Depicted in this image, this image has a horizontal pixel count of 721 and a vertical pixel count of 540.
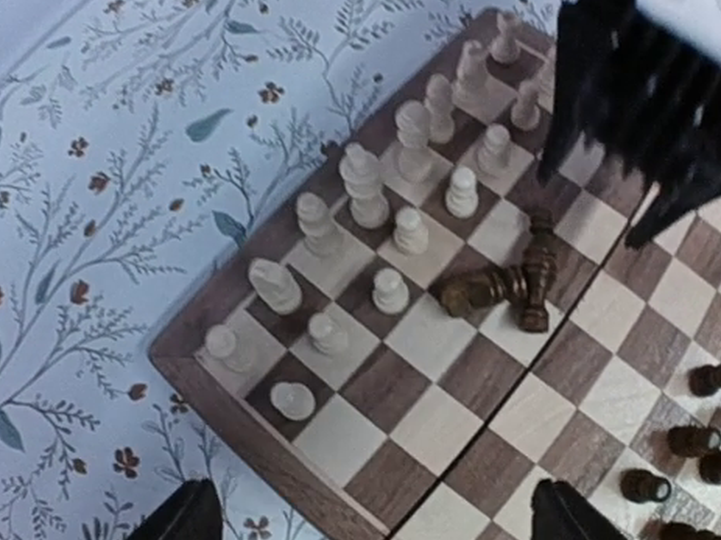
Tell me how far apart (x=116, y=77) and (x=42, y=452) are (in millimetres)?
261

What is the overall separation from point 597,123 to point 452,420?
0.513 feet

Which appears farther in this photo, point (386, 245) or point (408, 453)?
point (386, 245)

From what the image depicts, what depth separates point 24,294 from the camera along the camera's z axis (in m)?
0.293

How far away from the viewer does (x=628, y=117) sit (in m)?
0.090

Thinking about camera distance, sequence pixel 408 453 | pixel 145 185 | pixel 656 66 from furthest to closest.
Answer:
pixel 145 185 → pixel 408 453 → pixel 656 66

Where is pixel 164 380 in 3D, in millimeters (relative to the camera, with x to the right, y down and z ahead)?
(-104, 59, 266)

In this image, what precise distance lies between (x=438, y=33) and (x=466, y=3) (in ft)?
0.120

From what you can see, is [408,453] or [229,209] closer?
[408,453]

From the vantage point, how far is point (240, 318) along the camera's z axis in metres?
0.247

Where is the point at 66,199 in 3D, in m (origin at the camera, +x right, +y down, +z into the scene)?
(-0.195, -0.044, 0.313)

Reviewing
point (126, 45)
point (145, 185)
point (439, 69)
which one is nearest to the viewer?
point (439, 69)

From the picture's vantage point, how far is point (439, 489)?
211mm

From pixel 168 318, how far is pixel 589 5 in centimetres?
24.9

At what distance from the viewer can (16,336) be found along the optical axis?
0.284 metres

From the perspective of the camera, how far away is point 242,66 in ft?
1.091

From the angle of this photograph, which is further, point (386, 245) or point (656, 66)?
point (386, 245)

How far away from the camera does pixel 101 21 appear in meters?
0.372

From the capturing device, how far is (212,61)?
0.337 m

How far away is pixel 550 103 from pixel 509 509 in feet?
0.682

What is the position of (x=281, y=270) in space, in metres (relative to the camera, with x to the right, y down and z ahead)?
(-0.032, 0.000, 0.215)

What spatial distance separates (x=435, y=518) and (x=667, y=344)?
132 mm

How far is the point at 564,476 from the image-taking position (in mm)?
206
